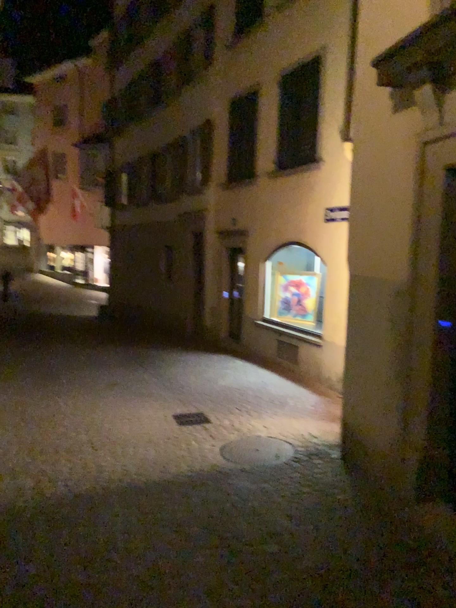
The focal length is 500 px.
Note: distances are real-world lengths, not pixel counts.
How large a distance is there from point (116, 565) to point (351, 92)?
4.11 metres

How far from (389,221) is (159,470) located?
274cm

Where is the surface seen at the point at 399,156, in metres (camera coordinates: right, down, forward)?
(1.27, -1.04, 3.72)

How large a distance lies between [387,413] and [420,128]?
2083 mm

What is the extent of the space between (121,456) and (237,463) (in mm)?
1041

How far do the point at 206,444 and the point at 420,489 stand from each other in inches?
80.7

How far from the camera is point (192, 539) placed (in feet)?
10.3

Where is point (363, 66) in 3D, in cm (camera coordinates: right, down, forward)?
(116, -196, 427)

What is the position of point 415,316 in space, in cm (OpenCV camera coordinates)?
(132, 13, 352)

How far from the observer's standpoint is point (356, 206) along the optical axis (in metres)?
4.35

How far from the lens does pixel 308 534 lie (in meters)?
3.22

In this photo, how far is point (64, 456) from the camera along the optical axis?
443 centimetres

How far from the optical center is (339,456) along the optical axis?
14.9ft

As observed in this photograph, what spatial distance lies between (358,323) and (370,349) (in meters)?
0.29

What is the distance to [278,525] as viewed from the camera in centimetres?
334

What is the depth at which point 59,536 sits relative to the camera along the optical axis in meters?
3.13

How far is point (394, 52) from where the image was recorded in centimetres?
338

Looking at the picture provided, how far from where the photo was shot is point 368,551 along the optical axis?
3033 millimetres
